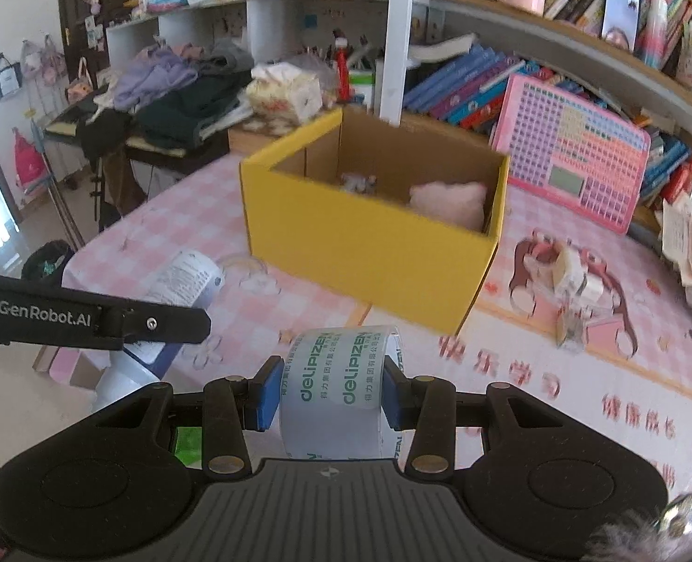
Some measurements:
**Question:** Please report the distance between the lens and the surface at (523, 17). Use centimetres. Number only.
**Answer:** 41.9

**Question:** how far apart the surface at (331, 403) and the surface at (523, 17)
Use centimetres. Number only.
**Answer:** 67.3

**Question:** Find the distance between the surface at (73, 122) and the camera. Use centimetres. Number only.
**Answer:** 77.9

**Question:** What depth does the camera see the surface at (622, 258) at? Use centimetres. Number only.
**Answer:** 46.3

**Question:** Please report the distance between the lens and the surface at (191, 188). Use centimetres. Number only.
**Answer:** 49.3

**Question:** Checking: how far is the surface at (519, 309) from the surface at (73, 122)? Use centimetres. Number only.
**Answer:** 128.1

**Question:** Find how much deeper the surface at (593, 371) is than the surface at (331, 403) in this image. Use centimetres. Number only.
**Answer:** 18.1

